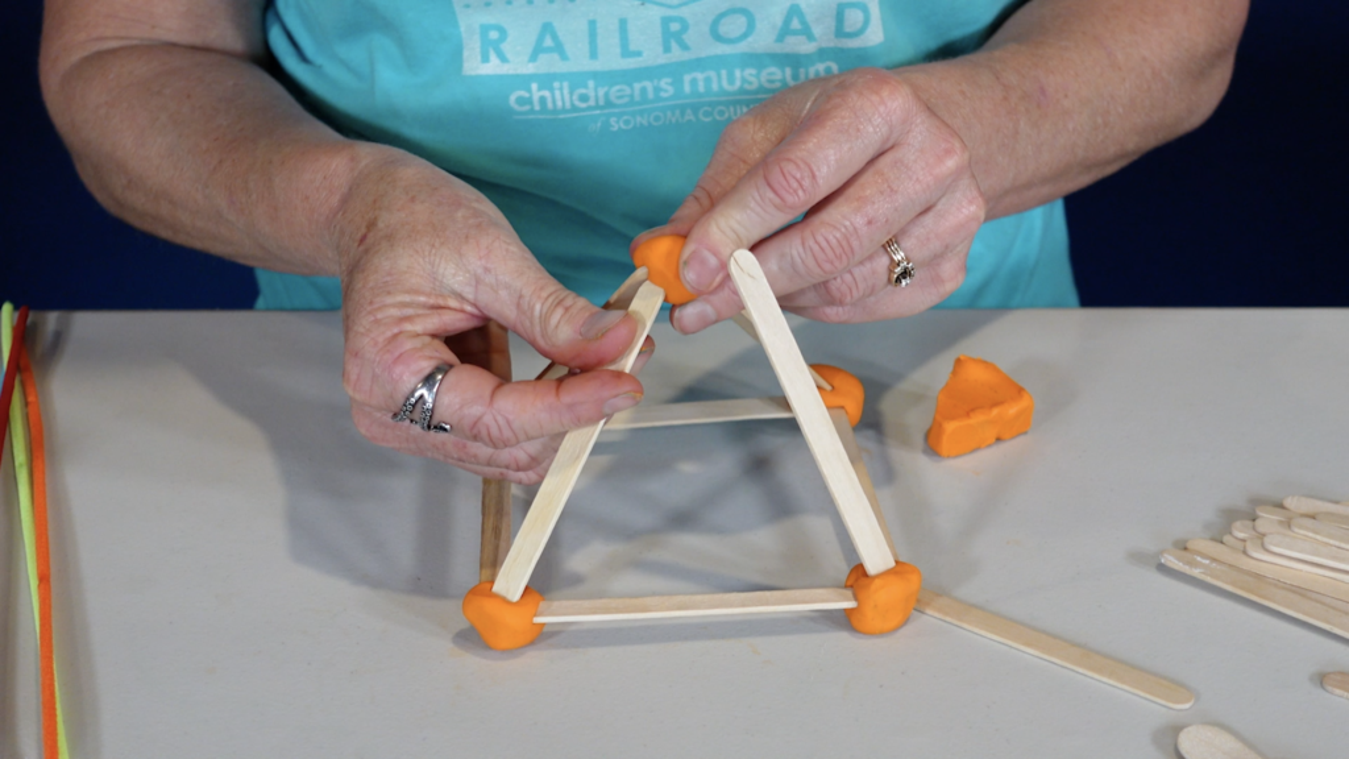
- What is the depth value of the wooden stick lying on table at (693,604)? Tell me briefly.
- The wooden stick lying on table at (693,604) is at a depth of 45.3 centimetres.
- Planning a pinch grasp: is the orange clay lump at (978,409) narrower than the 7 centimetres finger gap? True or false?
- true
- How wide is the white wooden stick at (810,413) from the gripper's point of view? Tell me briefly.
- The width across the white wooden stick at (810,413) works out to 0.8 centimetres.
- wondering how long the white wooden stick at (810,413) is
Tell me briefly.
- Tip to tip, the white wooden stick at (810,413) measures about 10.2 centimetres.
- From where this photo was taken, how far away is the orange clay lump at (978,409)? Tell me briefly.
- The distance between the lens and the orange clay lump at (978,409) is 52.2 centimetres.
